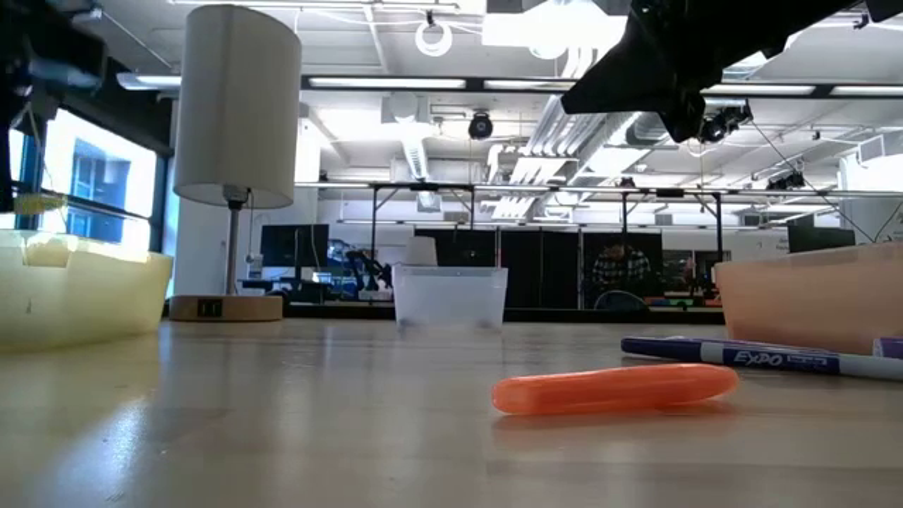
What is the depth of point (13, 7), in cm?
29.9
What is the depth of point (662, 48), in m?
0.29
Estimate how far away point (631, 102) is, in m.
0.34
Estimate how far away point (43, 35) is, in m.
0.31
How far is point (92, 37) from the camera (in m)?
0.33
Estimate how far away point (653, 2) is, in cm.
35.7
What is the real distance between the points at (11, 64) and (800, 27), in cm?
50.4
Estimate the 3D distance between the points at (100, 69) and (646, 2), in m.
0.41
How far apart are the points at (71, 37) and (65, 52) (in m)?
0.01
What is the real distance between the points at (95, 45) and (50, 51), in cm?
2.7
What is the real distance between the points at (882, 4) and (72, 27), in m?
0.54
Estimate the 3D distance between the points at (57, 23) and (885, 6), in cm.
54.7
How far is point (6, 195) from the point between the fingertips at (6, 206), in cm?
1.2
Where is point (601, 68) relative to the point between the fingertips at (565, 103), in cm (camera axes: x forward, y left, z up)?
-1.9, -2.2, 1.9
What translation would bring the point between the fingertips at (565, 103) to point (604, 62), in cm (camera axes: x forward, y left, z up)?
-2.1, -2.3, 2.3
